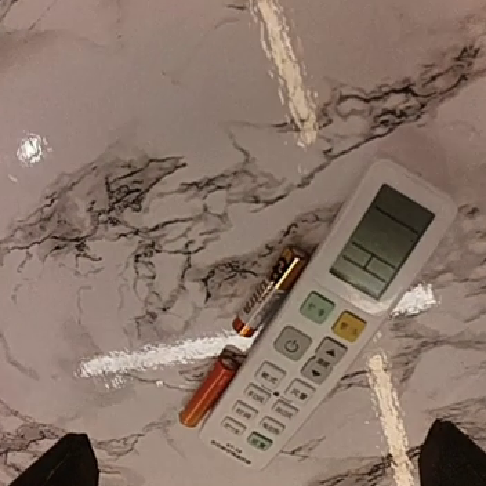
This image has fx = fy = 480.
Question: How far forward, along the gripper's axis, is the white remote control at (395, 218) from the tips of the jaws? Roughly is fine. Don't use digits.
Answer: eight centimetres

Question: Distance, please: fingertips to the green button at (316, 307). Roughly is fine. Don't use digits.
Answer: eight centimetres

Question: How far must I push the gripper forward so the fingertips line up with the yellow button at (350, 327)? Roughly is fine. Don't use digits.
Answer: seven centimetres

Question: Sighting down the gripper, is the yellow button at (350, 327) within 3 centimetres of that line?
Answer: nope

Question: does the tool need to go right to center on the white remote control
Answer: yep

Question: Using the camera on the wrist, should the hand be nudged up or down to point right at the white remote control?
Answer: up

